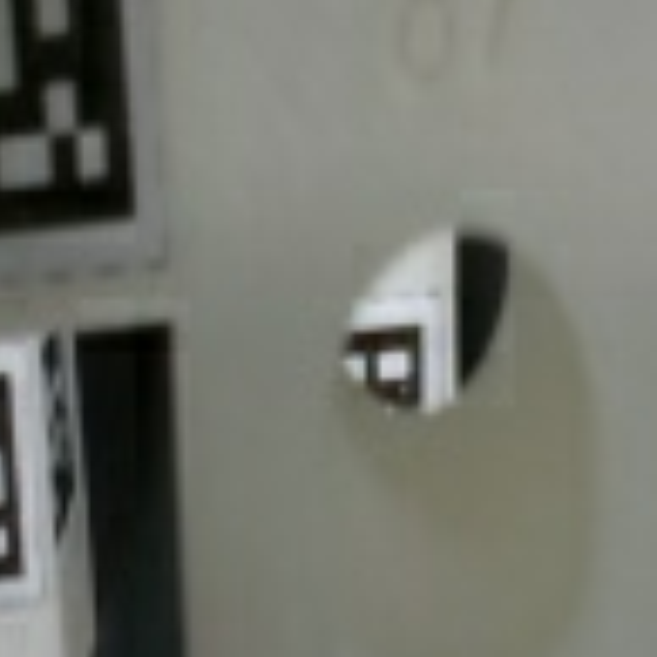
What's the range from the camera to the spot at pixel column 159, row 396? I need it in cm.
~21 centimetres
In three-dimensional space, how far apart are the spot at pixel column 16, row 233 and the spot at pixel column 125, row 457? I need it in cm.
~11 centimetres
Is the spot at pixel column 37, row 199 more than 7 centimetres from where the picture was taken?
yep
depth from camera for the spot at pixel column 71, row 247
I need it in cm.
~10 centimetres
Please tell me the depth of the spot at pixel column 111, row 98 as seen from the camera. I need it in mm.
~98 millimetres
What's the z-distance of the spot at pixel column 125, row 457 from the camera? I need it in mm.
~209 millimetres
